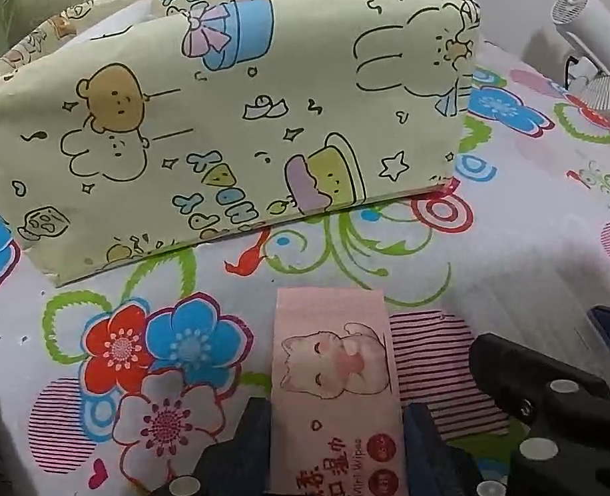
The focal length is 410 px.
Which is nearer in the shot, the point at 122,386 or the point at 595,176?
the point at 122,386

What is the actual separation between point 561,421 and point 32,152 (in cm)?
16.6

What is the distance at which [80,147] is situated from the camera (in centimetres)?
12.0

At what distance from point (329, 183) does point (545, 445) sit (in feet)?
0.434

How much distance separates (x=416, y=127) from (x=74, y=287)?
0.164 metres

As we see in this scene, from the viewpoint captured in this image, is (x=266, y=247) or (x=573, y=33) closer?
(x=266, y=247)

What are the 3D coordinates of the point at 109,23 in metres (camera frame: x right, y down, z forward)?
(-0.065, -0.076, 0.110)

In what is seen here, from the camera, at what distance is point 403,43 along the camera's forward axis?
0.426ft

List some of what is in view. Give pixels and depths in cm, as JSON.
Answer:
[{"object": "pale yellow cartoon-print fabric bin", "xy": [223, 133], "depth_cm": 13.7}]

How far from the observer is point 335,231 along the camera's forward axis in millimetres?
181

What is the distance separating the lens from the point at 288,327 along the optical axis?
13.6 centimetres

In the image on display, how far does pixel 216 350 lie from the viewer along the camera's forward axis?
14.1 cm

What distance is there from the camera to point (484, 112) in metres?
0.265

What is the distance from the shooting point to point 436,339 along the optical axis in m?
0.140

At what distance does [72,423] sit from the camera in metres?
0.122

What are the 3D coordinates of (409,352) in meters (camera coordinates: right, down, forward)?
(0.037, 0.036, 0.137)

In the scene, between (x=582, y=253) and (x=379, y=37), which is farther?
(x=582, y=253)
